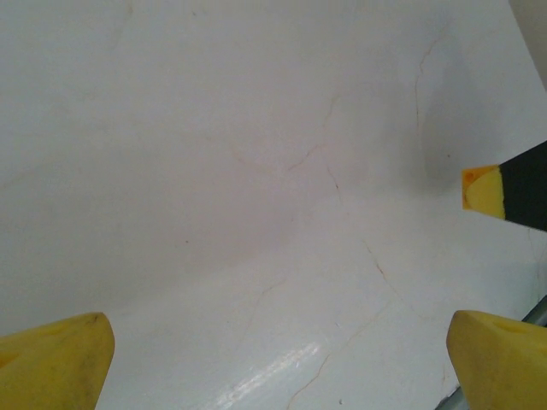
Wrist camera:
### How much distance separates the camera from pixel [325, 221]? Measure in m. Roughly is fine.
From where the picture was taken, pixel [325, 221] is about 0.25 metres away.

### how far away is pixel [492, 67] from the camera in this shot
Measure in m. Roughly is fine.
Looking through the camera, pixel [492, 67] is about 0.43 metres away.

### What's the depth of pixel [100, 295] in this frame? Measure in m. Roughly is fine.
In this image, the depth of pixel [100, 295] is roughly 0.18 metres.

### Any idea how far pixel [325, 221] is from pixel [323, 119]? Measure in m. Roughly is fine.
Between pixel [325, 221] and pixel [323, 119], the distance is 0.09 metres.

